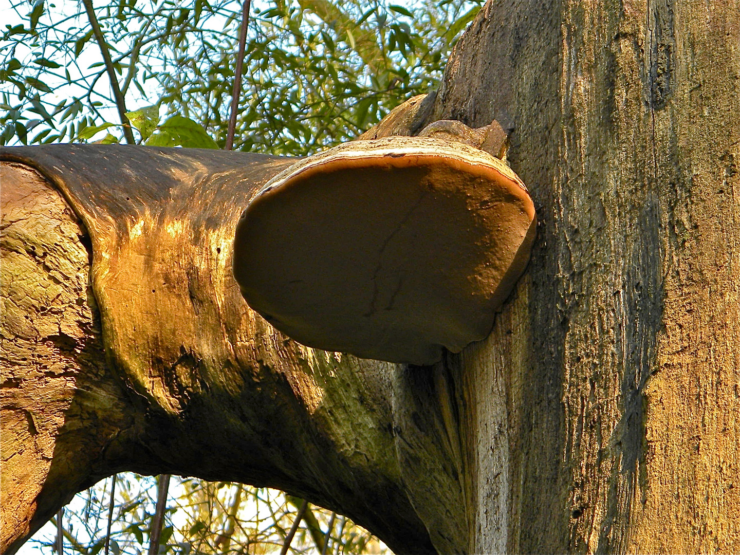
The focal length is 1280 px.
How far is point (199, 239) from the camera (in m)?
1.108
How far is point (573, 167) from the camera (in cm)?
90.8
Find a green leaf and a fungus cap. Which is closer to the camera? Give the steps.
Green leaf: pixel (181, 134), depth ~ 141.0 cm
Fungus cap: pixel (386, 248), depth ~ 89.6 cm
Comparison: 89.6 < 141.0
Closer: fungus cap
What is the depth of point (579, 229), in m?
0.894
